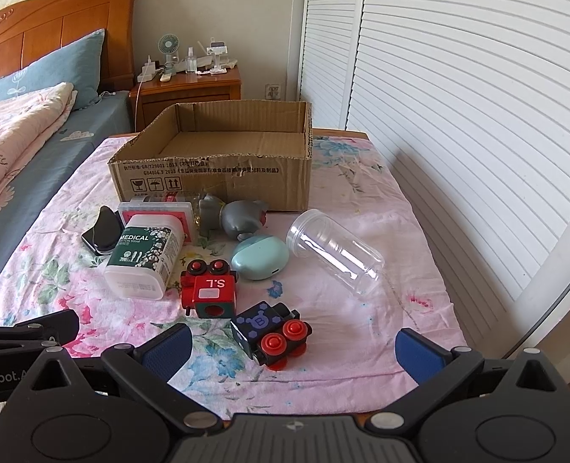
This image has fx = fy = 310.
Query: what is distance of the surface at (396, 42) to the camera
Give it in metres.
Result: 0.599 m.
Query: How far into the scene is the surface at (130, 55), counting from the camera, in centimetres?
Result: 117.5 cm.
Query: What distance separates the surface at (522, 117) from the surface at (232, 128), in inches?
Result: 19.1 in.
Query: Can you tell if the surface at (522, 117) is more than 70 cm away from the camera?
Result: No.
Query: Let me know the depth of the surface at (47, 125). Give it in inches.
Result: 33.7 in.
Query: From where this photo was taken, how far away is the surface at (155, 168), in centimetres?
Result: 35.1 cm.
